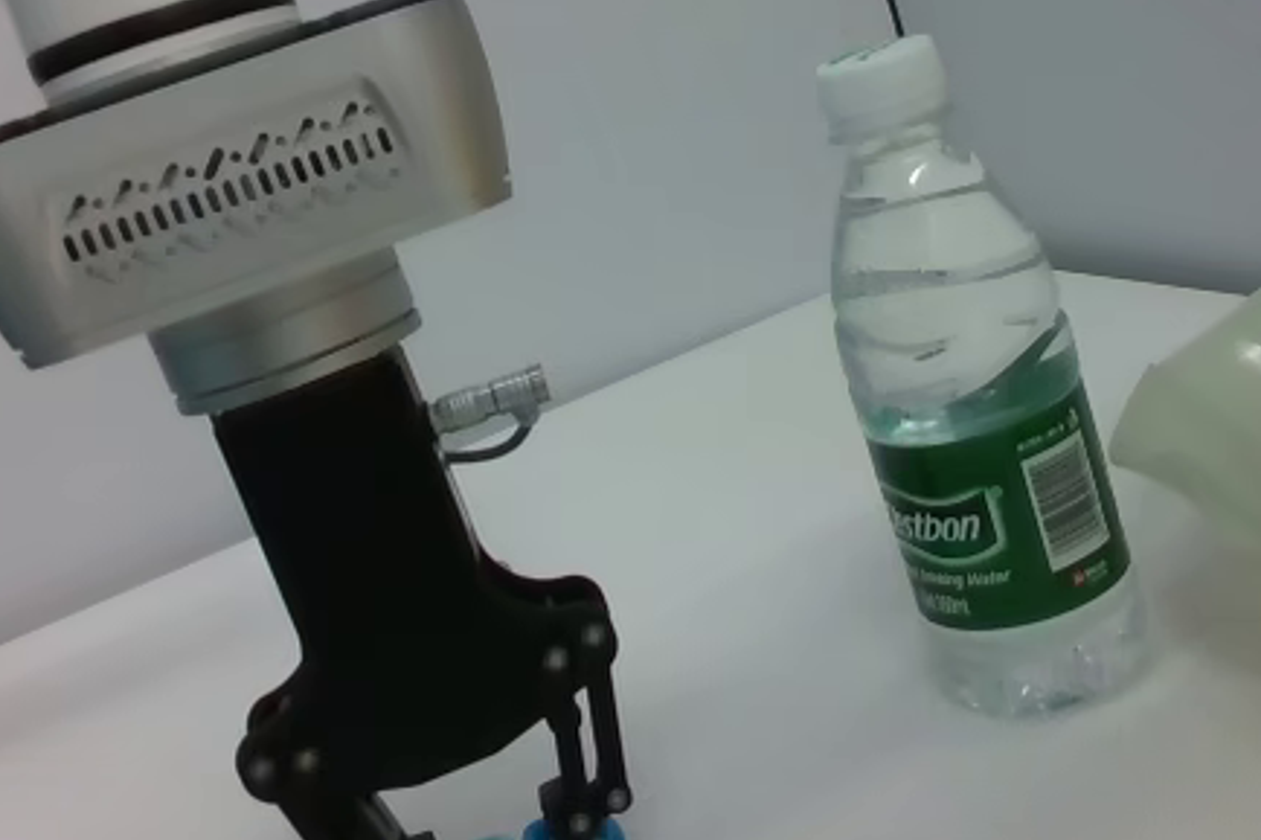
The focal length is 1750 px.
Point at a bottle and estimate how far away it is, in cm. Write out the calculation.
Location: (957, 344)
Edges: (869, 51), (1061, 704)
Size in the image = √((1061 - 869)² + (704 - 51)²) = 681 px
True size ≈ 17.7 cm
Distance from the camera = focal length × true size / size in the image = 1750 × 17.7 / 681 = 45.5 cm
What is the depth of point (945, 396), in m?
0.441
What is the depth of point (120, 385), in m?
0.835
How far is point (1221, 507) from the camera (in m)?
0.465
